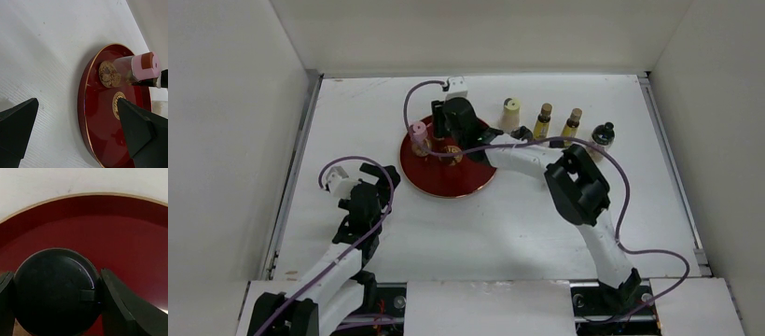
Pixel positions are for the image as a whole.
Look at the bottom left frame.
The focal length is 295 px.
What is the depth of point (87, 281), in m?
0.126
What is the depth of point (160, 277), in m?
0.241
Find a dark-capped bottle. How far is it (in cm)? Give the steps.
Pixel: (55, 293)
Edge pixels: (13, 295), (99, 293)
Apparent span = √((99 − 13)² + (295 − 293)²) = 86 px
Real span ≈ 3.7 cm
Distance = focal length × real span ÷ apparent span = 295 × 3.7 ÷ 86 = 12.7 cm
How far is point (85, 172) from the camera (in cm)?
28.8
